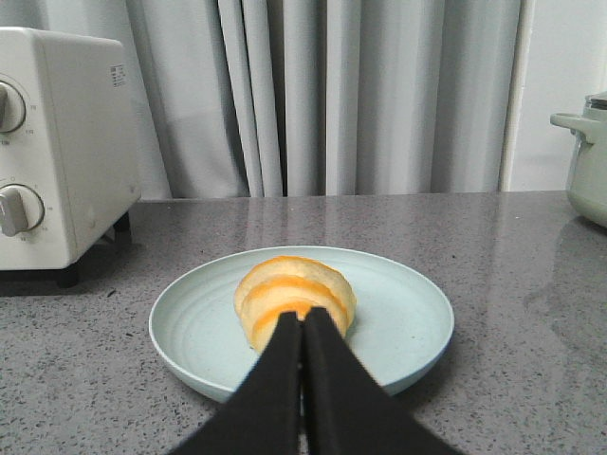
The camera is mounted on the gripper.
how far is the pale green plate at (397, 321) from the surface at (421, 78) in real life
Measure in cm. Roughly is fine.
My estimate is 42 centimeters.
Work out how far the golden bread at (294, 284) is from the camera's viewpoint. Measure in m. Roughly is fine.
Its depth is about 0.30 meters.
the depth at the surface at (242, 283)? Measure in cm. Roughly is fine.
Somewhere near 32 centimeters.
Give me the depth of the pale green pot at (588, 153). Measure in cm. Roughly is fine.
51 centimeters.
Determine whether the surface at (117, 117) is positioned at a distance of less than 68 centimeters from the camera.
yep
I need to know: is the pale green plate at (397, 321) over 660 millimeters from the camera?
nope
